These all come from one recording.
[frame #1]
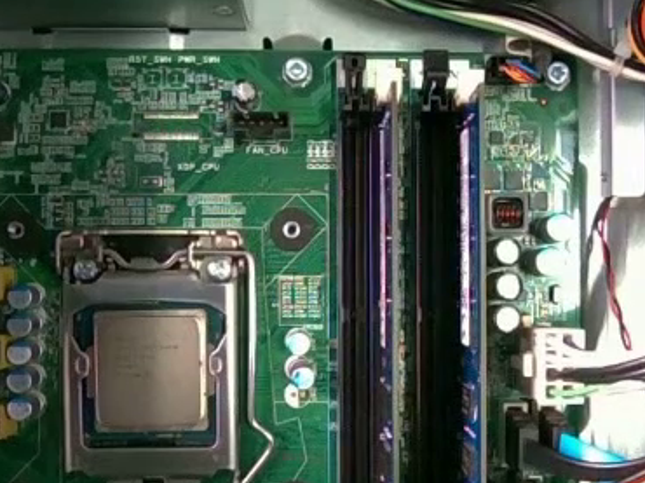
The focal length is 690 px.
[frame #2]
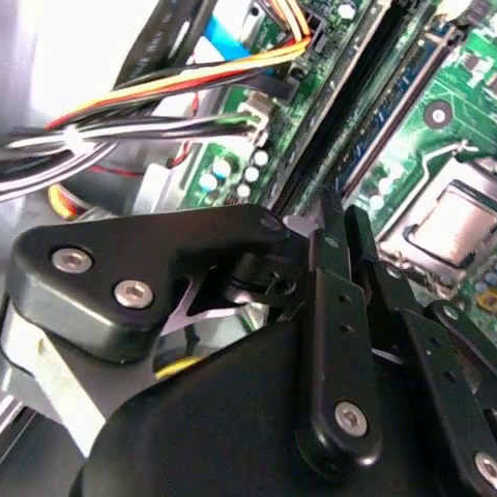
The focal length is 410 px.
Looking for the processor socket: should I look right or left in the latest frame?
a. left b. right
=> b.
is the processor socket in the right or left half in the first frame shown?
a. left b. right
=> a.
